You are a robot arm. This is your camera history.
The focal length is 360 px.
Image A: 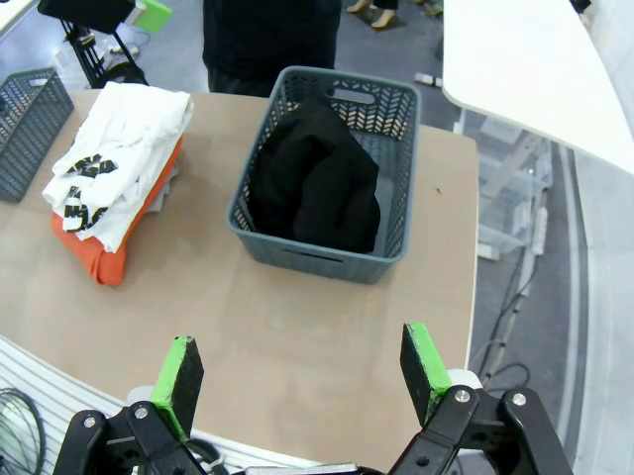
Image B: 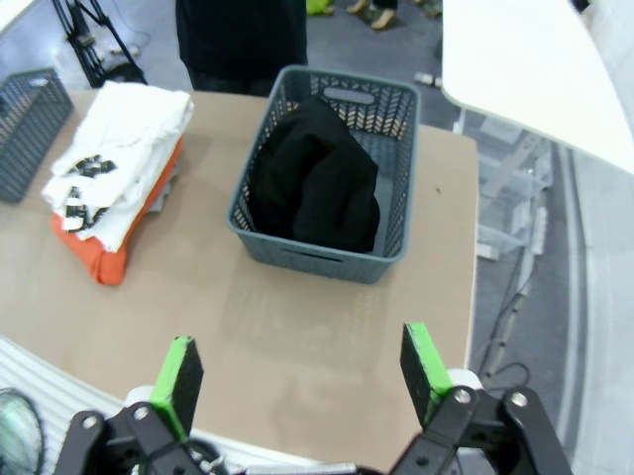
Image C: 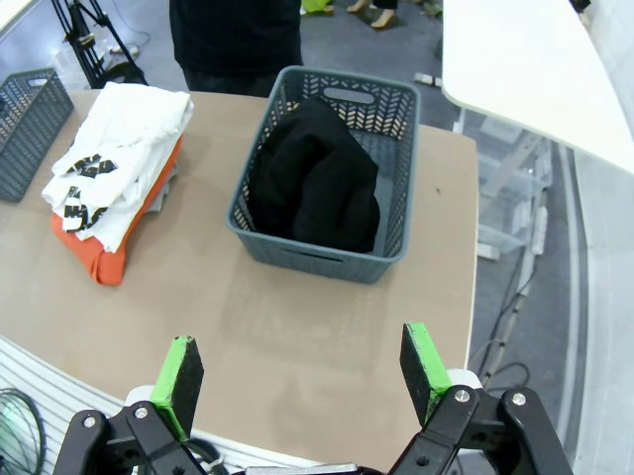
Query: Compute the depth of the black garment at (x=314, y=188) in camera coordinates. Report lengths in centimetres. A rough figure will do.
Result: About 42 cm.
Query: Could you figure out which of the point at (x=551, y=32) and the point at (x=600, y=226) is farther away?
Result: The point at (x=600, y=226).
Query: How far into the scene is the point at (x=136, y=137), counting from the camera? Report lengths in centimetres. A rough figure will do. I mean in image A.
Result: About 48 cm.
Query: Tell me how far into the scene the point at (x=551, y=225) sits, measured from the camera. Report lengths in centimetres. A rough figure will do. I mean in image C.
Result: About 154 cm.
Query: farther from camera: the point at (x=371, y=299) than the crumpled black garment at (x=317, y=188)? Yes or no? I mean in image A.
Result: Yes.
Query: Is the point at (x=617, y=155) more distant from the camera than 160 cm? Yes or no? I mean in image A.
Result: No.
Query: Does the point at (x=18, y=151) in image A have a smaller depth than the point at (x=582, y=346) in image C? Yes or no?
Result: Yes.
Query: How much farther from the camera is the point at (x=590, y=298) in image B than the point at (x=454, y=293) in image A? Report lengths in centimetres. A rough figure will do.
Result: 82 cm.
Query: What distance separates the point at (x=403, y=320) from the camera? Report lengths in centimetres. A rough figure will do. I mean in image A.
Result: About 51 cm.
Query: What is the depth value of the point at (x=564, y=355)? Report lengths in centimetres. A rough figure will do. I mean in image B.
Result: About 130 cm.
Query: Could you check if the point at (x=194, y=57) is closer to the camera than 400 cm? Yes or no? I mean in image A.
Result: Yes.
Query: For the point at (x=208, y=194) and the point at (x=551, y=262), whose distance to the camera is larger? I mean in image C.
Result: The point at (x=551, y=262).
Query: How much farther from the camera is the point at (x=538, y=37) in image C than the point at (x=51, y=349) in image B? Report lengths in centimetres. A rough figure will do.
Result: 35 cm.
